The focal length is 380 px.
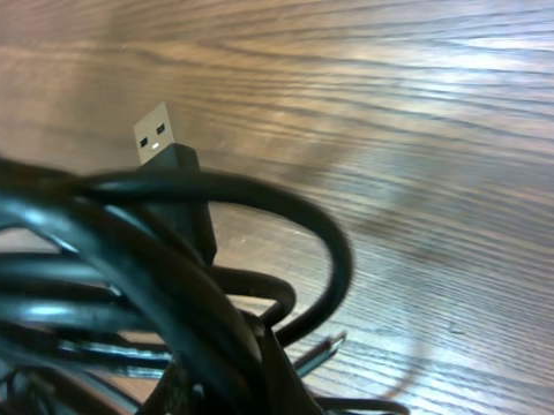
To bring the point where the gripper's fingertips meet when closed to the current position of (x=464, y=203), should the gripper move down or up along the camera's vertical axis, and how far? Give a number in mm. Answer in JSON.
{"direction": "up", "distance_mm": 37}

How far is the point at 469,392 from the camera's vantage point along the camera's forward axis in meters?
0.220

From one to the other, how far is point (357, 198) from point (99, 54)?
238 millimetres

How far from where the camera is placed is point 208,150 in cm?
26.6

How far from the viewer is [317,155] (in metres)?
0.231

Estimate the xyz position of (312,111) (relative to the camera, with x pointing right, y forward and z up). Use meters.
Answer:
(0.021, 0.227, 0.058)

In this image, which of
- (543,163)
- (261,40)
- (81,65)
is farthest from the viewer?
(81,65)

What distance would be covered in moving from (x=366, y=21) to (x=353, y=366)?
0.209m

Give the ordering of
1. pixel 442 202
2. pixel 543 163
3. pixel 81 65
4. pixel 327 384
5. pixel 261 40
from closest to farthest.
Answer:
pixel 543 163
pixel 442 202
pixel 261 40
pixel 327 384
pixel 81 65

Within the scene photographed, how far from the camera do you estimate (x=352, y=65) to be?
21.2 centimetres

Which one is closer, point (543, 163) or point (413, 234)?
point (543, 163)

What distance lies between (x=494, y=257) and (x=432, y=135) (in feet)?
0.230

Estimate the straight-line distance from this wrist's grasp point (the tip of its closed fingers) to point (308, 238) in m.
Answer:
0.154

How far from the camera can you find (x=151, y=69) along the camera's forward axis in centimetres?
27.4

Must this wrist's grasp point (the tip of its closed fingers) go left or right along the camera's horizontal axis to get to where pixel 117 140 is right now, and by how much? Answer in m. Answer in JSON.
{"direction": "left", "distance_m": 0.126}

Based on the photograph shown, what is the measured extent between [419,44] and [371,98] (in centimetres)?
3.4

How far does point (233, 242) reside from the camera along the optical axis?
0.272 meters

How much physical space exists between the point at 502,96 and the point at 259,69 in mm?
133

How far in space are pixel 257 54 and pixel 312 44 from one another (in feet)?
0.119

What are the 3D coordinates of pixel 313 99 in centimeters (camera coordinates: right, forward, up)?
(2.1, 22.5, 6.4)

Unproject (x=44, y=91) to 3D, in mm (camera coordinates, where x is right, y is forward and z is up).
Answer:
(-222, 336, 111)

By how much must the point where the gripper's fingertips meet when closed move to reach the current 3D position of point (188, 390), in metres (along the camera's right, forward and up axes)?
(-0.006, -0.033, 0.004)

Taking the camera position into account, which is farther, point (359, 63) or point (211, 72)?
point (211, 72)

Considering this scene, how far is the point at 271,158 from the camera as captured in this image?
0.803 feet

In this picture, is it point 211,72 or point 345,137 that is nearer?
point 345,137

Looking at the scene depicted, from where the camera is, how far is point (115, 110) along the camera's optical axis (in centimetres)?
29.9

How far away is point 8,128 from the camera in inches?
14.75
